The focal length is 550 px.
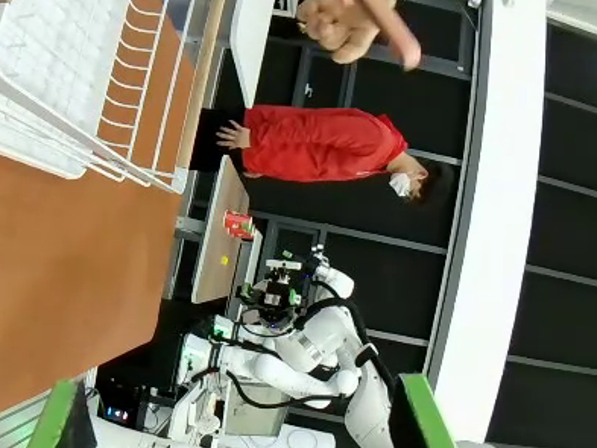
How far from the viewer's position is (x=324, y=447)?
370.2 cm

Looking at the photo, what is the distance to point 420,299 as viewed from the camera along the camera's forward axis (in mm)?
4751

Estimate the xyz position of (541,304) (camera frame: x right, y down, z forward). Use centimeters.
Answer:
(216.9, 69.3, 454.7)

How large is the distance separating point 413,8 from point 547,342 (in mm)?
3439

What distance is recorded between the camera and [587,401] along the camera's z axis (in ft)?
14.335

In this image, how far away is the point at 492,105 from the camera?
4.577 meters

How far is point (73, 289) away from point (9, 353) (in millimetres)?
167

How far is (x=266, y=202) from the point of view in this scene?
4970 millimetres

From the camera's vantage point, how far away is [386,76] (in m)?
5.175

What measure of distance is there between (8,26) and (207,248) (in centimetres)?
174.2

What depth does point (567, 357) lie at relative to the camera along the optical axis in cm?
446.0

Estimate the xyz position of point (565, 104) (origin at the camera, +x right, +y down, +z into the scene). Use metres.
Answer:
(2.547, -1.128, 4.730)

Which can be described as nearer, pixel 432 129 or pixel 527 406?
pixel 527 406

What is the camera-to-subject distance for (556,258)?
180.24 inches

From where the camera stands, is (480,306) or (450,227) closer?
(480,306)

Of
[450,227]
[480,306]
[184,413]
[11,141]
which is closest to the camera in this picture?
[11,141]

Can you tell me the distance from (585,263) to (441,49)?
2.441 meters

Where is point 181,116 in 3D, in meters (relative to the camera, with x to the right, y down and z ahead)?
(-0.229, -0.216, 1.064)

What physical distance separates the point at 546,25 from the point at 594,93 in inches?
31.82

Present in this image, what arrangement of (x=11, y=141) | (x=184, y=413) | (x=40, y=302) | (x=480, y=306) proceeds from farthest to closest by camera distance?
(x=480, y=306)
(x=184, y=413)
(x=40, y=302)
(x=11, y=141)

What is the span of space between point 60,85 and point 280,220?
4426 mm

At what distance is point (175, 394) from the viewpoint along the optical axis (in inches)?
80.83

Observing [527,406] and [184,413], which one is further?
[527,406]
